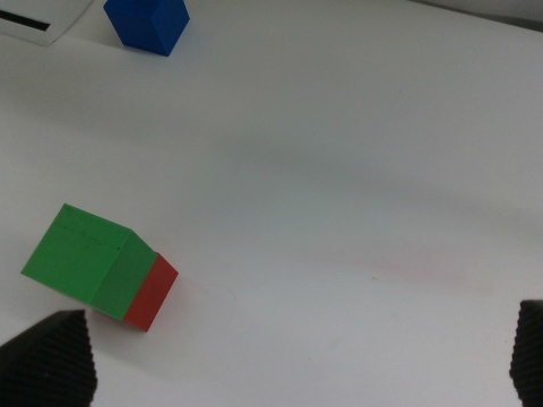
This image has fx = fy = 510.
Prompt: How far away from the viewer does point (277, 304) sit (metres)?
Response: 0.391 metres.

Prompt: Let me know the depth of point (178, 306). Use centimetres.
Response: 39.9 centimetres.

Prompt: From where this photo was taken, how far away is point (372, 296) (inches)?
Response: 15.2 inches.

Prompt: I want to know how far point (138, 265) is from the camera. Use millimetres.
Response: 338 millimetres.

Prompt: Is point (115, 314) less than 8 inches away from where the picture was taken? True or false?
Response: False.

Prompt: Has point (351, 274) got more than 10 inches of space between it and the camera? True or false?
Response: True.

